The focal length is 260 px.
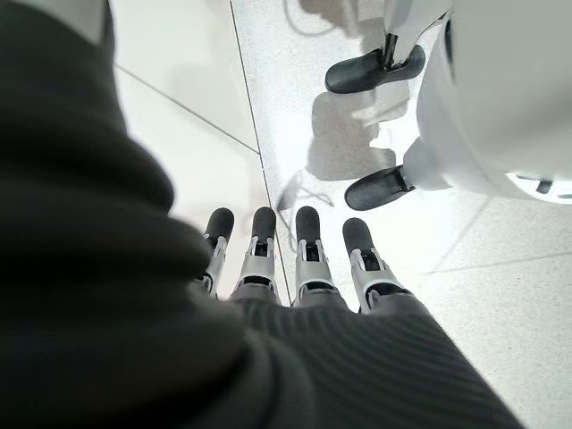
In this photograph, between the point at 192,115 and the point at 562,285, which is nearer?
the point at 192,115

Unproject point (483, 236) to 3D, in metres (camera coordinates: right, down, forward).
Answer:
(0.387, 0.035, 0.460)

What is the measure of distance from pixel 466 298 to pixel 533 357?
14.2cm

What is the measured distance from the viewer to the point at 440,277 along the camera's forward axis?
0.484 meters

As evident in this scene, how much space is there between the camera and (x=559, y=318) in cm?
42.4

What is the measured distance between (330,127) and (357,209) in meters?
0.175

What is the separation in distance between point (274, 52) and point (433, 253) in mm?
513

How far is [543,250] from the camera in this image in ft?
1.413

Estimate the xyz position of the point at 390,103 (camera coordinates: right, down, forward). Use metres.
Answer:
(0.242, -0.215, 0.502)

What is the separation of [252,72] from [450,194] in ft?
1.516

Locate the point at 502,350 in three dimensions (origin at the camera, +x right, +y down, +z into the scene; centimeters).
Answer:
(42.2, 23.6, 45.6)

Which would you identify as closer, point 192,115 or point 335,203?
point 192,115

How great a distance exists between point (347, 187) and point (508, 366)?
1.387 ft

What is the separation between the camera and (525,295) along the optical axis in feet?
1.450

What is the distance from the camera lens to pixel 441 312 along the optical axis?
19.05 inches

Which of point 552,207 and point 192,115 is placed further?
point 552,207

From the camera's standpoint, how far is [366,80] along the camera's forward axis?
494mm

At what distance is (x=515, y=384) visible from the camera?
1.470 feet

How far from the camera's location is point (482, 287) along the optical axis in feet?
1.524

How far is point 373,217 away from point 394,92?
0.239 meters

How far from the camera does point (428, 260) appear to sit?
48.9cm
